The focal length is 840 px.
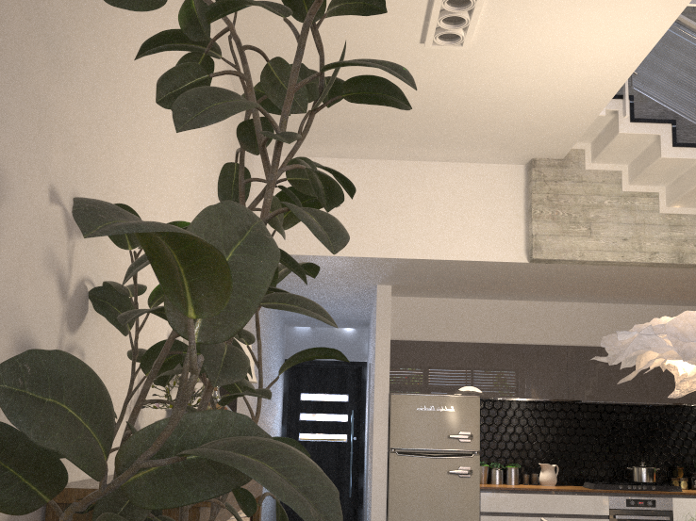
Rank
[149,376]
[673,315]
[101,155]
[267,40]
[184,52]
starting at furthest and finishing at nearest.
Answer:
[673,315] → [267,40] → [184,52] → [101,155] → [149,376]

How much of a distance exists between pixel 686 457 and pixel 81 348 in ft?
23.8

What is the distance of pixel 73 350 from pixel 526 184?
5023 millimetres

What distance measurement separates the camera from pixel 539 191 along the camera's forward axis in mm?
6629

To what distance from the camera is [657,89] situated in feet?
19.2

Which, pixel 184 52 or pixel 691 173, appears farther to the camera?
pixel 691 173

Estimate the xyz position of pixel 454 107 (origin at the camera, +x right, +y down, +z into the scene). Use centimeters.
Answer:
(73, -105, 573)

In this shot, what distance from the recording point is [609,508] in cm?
754

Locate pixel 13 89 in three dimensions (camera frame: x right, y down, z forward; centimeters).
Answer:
(-77, -40, 196)

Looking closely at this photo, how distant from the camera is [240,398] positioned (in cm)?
642

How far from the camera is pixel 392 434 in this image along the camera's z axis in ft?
24.8

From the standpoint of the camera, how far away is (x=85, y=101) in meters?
2.48

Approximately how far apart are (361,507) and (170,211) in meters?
7.95

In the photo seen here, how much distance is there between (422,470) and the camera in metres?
7.49

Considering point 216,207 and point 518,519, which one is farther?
point 518,519

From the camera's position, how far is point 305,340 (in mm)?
11192

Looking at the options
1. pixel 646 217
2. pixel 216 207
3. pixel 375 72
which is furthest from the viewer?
pixel 646 217

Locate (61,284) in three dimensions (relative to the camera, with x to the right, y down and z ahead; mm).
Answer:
(-791, 66, 2321)

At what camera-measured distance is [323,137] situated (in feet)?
20.9

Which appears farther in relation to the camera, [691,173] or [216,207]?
[691,173]

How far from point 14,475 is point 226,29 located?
907 millimetres

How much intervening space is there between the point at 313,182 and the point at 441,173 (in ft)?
17.4

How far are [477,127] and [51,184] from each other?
429 cm
